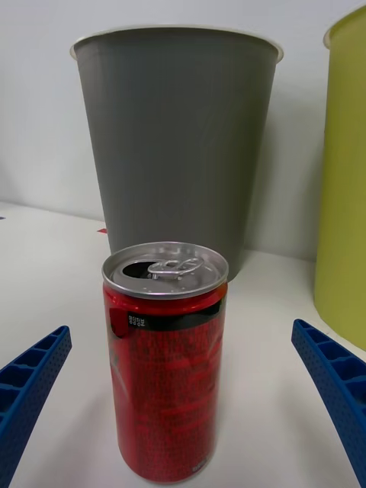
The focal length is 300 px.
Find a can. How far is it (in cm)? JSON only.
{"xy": [164, 319], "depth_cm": 10.5}
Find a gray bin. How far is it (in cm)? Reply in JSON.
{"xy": [171, 133], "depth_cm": 24.4}
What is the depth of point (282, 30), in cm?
32.7
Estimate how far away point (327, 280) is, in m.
0.257
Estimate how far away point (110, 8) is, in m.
0.422
